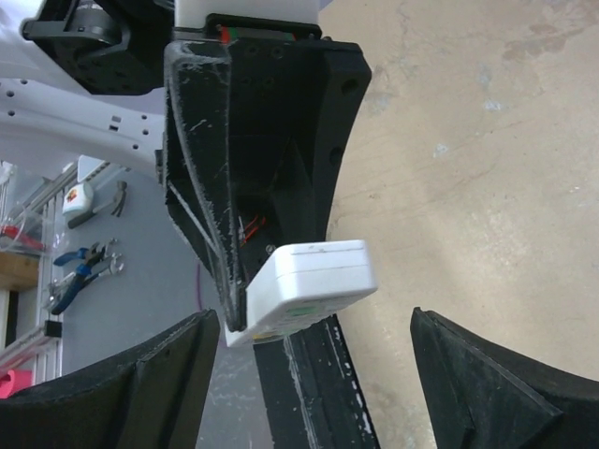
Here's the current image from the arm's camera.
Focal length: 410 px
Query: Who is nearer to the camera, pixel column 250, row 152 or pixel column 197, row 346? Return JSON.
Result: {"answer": "pixel column 197, row 346"}
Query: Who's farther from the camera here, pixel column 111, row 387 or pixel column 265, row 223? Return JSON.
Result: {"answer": "pixel column 265, row 223"}
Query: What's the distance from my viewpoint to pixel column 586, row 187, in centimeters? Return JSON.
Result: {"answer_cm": 34.4}
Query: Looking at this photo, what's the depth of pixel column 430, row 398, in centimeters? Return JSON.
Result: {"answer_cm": 12.0}
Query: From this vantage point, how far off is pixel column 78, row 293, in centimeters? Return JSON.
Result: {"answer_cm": 73.0}
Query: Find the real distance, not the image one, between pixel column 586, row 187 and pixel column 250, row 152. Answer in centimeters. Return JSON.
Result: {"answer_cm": 31.0}
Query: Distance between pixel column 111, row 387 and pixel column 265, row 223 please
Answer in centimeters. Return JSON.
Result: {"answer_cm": 45.8}
